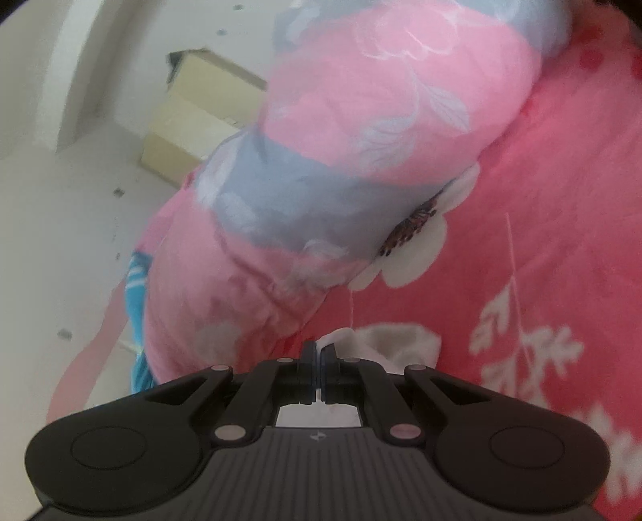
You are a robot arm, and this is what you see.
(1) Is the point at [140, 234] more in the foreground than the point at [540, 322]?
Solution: No.
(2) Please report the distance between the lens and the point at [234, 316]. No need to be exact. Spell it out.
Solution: Forty-six centimetres.
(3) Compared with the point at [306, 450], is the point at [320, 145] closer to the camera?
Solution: No.
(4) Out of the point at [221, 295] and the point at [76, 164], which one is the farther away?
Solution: The point at [76, 164].
